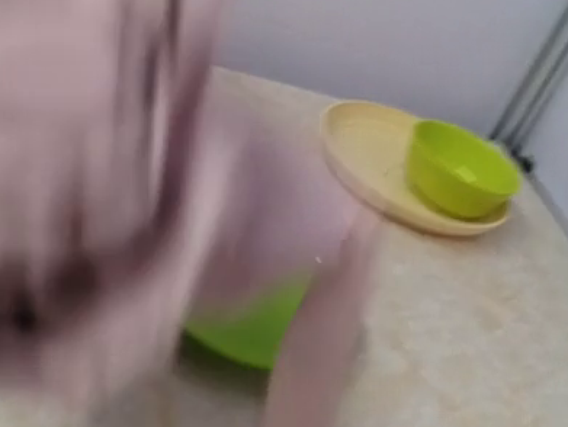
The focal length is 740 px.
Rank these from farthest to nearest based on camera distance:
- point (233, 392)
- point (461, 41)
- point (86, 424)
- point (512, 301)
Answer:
1. point (461, 41)
2. point (512, 301)
3. point (233, 392)
4. point (86, 424)

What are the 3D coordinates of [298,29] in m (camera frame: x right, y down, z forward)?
(0.016, -0.204, 0.811)

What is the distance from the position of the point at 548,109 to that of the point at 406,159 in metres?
0.298

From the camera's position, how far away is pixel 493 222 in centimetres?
66.1

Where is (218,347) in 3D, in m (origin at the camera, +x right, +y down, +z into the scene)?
(-0.038, 0.077, 0.420)

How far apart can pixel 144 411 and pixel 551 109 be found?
718 mm

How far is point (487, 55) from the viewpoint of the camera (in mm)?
879

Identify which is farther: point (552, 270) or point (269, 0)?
point (269, 0)

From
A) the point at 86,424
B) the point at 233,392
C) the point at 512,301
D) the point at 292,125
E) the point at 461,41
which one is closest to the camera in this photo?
the point at 86,424

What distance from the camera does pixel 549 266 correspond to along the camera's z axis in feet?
2.239

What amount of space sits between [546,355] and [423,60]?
0.426 meters

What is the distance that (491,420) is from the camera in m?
0.473

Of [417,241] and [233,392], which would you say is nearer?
[233,392]

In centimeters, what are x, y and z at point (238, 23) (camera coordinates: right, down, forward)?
(-4.8, -20.6, 79.4)

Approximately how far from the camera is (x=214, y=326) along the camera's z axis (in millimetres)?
437

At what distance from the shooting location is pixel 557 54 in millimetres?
885

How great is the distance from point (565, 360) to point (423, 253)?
0.146 meters

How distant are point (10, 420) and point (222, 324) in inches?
5.74

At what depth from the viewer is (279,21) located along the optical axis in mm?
800

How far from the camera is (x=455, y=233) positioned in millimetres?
643

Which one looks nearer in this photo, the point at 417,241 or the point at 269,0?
the point at 417,241

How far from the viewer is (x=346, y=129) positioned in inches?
28.64

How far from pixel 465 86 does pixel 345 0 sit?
0.202 metres
